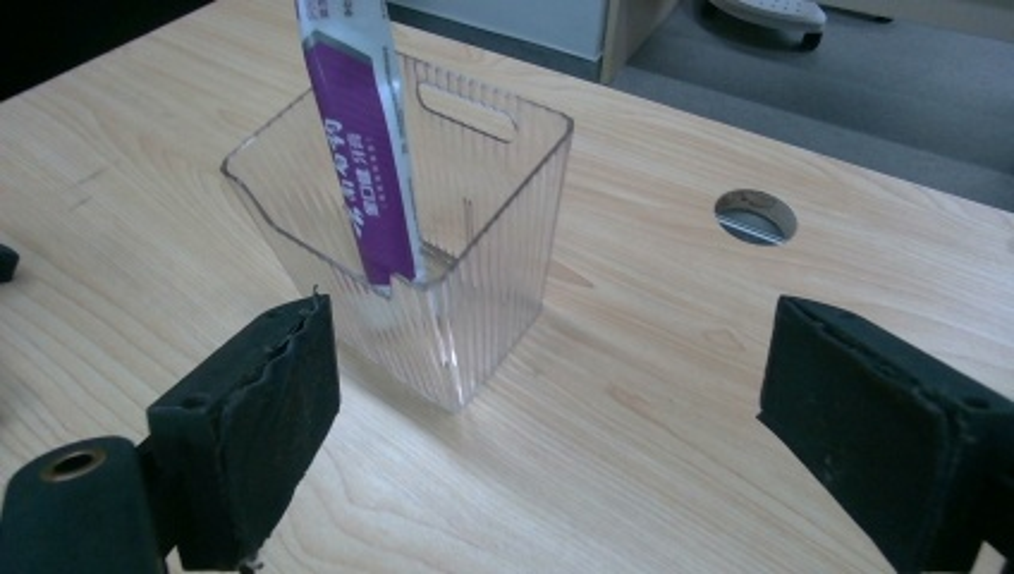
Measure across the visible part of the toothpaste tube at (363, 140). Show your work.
Actual span ≈ 3.2 cm
Edge pixels: (331, 148), (404, 132)
Span in pixels = √((404 − 331)² + (148 − 132)²) = 75 px
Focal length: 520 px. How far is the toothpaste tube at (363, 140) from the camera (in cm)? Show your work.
Depth = focal length × actual span / span in pixels = 520 × 3.2 / 75 = 22.2 cm
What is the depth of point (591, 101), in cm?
40.1
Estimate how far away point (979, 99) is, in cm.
140.0
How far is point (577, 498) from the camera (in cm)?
22.2
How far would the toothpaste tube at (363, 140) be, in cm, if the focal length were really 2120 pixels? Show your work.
Depth = focal length × actual span / span in pixels = 2120 × 3.2 / 75 = 90.5 cm
